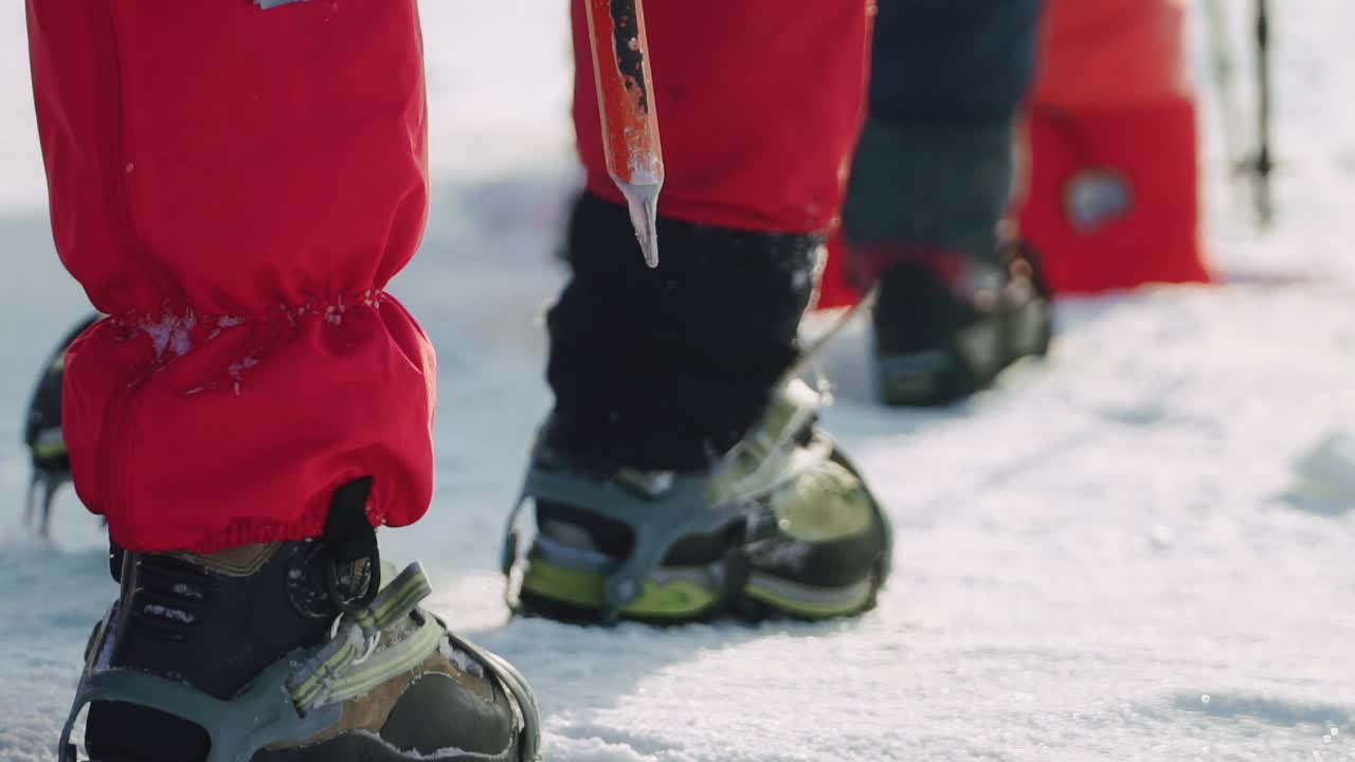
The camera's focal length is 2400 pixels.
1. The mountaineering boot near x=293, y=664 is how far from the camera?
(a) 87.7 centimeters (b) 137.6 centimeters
b
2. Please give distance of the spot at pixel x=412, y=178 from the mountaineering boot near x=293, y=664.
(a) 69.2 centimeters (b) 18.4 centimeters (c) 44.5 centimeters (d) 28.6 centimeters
d
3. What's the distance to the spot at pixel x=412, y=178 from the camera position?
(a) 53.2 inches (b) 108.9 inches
a
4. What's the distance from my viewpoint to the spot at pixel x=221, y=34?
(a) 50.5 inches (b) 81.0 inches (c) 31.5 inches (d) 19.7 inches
a
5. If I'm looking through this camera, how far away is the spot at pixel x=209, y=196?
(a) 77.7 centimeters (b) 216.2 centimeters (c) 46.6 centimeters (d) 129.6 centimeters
d
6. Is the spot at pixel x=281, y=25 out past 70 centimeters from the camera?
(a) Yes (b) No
a
